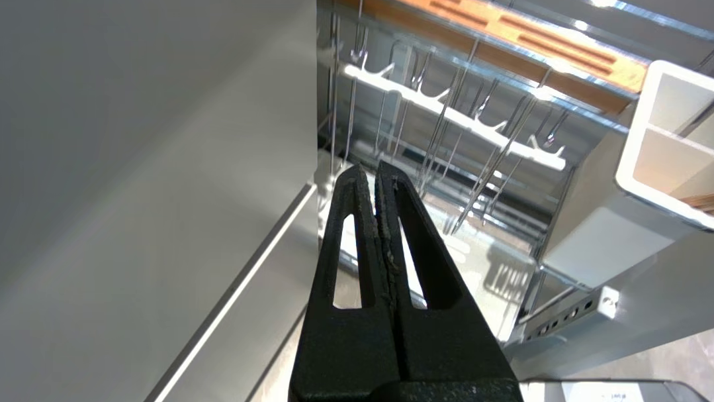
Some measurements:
Which of the two, pixel (x=392, y=44) or pixel (x=259, y=10), is further from the camera?
pixel (x=392, y=44)

How far back from the lens is pixel (x=216, y=311), in centimeters?
40.0

Tell me the distance from the viewpoint to pixel (x=679, y=324). I need it in centimeters.
38.1

How far is pixel (x=216, y=311) located from pixel (x=207, y=310), in centimeters?
2.6

What's the depth to pixel (x=207, y=310), in centimeters?
37.5

Would pixel (x=332, y=48) be farther from the viewpoint than pixel (x=151, y=310)?
Yes.

